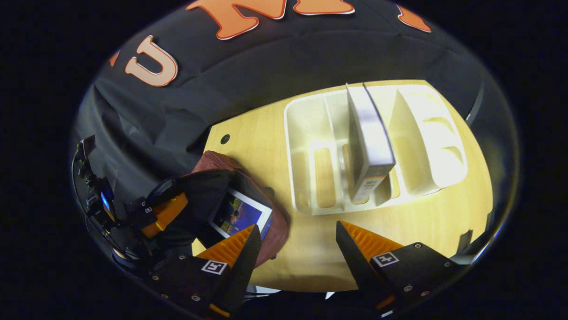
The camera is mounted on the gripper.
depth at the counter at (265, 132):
55.3 centimetres
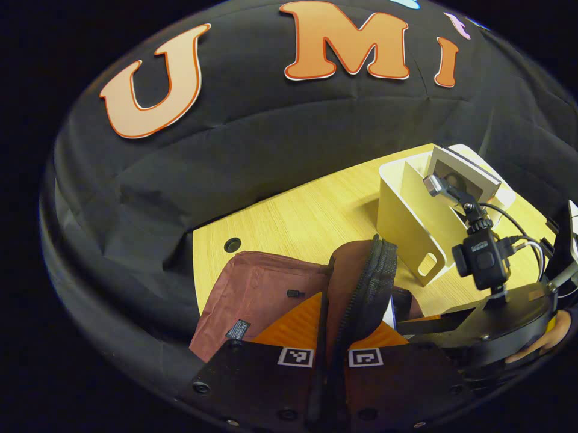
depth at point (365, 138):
54.9 centimetres
